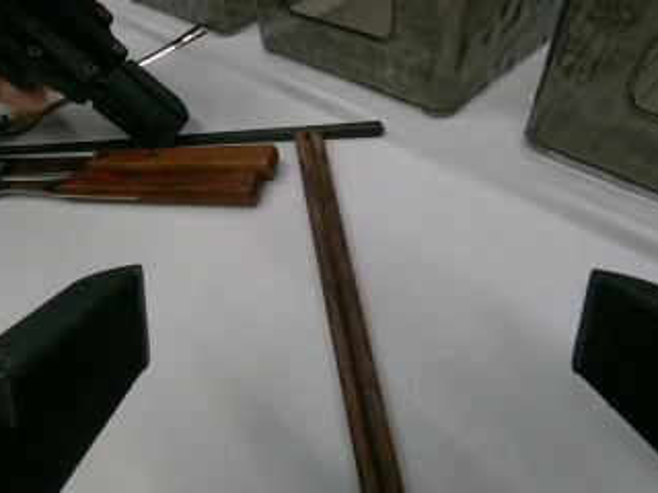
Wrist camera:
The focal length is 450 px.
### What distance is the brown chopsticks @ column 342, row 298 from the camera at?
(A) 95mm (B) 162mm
B

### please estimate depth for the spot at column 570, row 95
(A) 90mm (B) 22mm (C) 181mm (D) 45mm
C

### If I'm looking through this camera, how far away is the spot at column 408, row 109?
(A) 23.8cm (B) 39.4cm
A

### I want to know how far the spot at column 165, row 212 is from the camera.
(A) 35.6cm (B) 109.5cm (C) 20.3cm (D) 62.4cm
C

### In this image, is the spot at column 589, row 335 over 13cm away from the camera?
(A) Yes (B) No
B

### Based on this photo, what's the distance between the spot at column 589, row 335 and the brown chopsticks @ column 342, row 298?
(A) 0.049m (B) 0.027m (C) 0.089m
C

